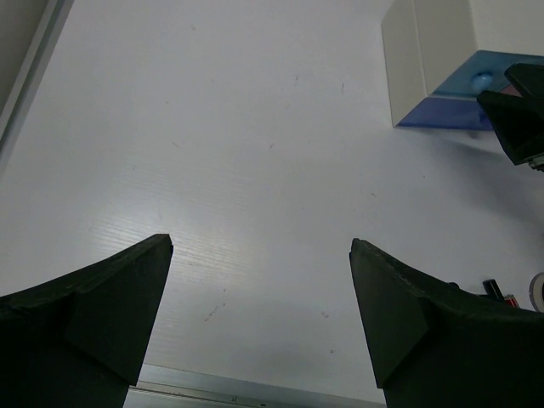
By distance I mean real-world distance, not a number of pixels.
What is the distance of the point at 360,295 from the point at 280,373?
0.893 ft

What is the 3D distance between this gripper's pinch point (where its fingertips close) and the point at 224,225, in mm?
244

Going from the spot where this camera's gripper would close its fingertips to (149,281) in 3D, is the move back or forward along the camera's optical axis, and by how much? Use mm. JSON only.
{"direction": "back", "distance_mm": 23}

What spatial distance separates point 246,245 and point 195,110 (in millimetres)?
180

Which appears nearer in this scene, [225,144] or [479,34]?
[479,34]

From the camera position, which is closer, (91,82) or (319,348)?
(319,348)

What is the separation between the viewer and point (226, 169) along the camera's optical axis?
40.3 cm

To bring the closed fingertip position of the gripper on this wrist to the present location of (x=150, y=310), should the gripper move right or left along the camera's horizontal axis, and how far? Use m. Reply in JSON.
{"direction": "left", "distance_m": 0.041}

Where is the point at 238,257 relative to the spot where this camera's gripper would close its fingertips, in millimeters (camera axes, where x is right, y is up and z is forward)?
(-32, -41, 233)

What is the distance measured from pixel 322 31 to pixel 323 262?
322mm

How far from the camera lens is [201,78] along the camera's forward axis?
42.6 cm

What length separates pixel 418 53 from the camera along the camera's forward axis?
392 millimetres

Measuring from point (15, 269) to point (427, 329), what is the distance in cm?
41.3

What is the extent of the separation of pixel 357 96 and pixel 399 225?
0.182 metres

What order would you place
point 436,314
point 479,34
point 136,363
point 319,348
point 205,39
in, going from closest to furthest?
point 436,314
point 136,363
point 479,34
point 319,348
point 205,39

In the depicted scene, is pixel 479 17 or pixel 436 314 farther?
pixel 479 17

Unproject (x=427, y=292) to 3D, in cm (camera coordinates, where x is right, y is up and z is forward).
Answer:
(4.0, -2.2, 8.4)

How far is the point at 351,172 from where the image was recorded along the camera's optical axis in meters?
0.423

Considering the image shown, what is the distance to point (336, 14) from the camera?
1.564ft

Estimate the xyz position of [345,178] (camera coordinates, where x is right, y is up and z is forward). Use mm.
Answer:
(92, 35, 420)

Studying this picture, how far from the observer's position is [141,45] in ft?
1.397

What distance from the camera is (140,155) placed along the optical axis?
1.291ft

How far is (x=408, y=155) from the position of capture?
440mm

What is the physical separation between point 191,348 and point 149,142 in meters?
0.240

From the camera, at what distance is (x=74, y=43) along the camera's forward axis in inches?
16.33

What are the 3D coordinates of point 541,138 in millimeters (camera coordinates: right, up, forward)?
(266, 67, 327)

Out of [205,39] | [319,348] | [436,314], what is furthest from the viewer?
[205,39]
